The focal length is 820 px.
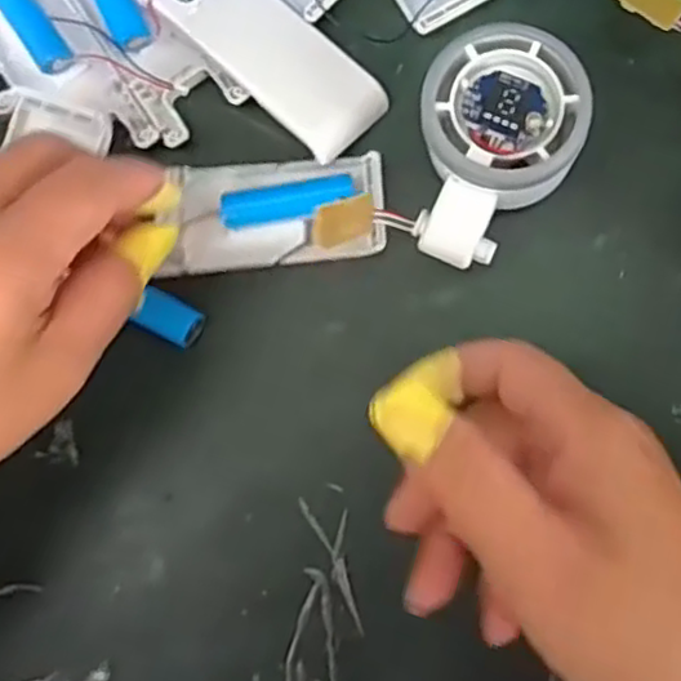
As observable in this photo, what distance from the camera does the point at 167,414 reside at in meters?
0.338

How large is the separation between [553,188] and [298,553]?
16.6 centimetres

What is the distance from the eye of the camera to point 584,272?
1.025ft

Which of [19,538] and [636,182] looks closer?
[636,182]

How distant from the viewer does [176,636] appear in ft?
1.091

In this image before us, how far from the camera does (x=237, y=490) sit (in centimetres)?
33.1

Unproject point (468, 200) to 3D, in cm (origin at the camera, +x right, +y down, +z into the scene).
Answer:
(4.6, -5.0, 28.4)

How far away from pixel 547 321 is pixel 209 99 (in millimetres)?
165

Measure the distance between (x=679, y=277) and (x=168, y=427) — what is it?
0.205 metres

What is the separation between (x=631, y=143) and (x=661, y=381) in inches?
3.67

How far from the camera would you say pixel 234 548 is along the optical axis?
0.330m

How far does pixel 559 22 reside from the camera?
0.310 m

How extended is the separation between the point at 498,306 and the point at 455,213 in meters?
0.051

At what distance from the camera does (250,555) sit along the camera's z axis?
0.329m

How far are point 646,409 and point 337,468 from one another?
119mm

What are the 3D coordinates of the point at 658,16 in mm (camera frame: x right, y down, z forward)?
(119, -121, 276)

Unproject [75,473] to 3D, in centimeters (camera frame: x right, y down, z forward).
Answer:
(-9.6, 4.5, 34.1)

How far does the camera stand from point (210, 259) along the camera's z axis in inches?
12.71

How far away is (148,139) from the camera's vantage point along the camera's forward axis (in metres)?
0.327
